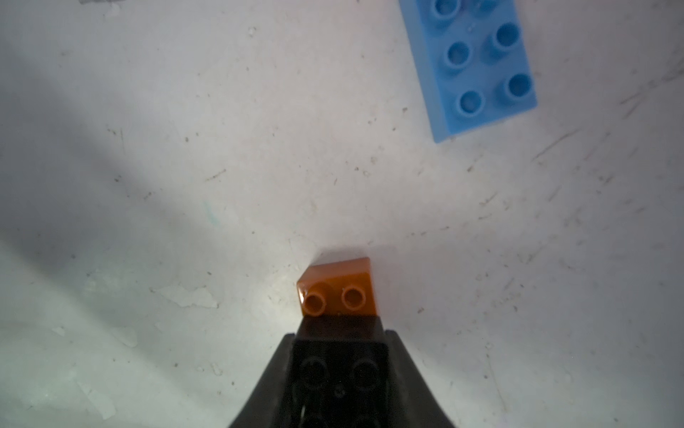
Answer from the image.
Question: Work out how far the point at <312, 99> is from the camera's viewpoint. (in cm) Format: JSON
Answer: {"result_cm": 10.6}

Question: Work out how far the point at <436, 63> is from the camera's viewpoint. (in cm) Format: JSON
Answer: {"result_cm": 8.3}

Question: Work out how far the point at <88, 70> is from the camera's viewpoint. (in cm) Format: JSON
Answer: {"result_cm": 11.7}

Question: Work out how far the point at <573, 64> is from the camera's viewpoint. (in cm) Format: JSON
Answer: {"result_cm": 9.3}

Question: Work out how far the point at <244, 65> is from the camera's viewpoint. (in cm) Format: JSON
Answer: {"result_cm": 10.8}

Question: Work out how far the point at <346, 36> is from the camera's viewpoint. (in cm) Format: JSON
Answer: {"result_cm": 10.2}

